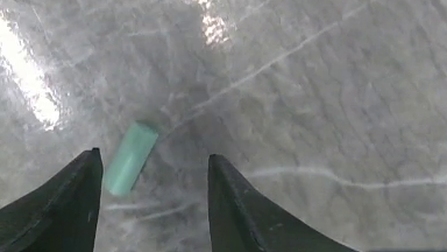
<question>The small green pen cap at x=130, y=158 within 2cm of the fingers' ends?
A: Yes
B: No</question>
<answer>B</answer>
